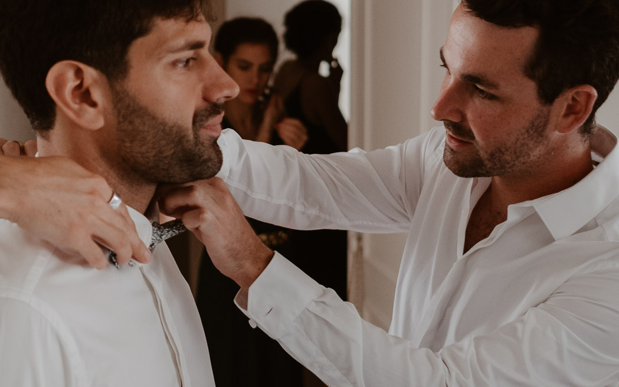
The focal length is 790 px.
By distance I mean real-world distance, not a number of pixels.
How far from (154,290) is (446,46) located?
29.3 inches

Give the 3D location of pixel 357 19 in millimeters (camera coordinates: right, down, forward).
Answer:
(152, -574, 2659)

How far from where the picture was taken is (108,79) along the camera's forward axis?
3.25 feet

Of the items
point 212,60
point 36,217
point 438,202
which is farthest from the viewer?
point 438,202

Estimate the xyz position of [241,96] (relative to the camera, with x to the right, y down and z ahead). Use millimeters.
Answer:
(-257, -362, 2957)

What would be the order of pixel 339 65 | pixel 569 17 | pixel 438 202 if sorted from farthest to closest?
1. pixel 339 65
2. pixel 438 202
3. pixel 569 17

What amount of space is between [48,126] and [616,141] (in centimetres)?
97

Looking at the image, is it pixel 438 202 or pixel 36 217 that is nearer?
pixel 36 217

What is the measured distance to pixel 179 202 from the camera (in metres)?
1.12

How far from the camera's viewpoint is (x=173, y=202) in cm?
113

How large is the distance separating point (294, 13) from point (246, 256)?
2.16 meters

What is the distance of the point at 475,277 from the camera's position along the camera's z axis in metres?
1.40

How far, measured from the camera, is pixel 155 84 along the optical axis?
101cm

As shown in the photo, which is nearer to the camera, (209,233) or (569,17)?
(209,233)

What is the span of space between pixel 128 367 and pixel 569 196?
2.58ft

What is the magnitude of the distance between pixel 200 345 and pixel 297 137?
1.73 metres

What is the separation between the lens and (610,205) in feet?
4.55

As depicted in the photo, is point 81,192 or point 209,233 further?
point 209,233

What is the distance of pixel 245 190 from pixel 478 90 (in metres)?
0.46

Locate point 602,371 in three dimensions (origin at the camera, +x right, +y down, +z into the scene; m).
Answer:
(0.46, 0.28, 1.29)

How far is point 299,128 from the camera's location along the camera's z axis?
2887 mm

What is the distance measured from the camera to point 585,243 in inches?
52.5

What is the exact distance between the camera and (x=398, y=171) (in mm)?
1727
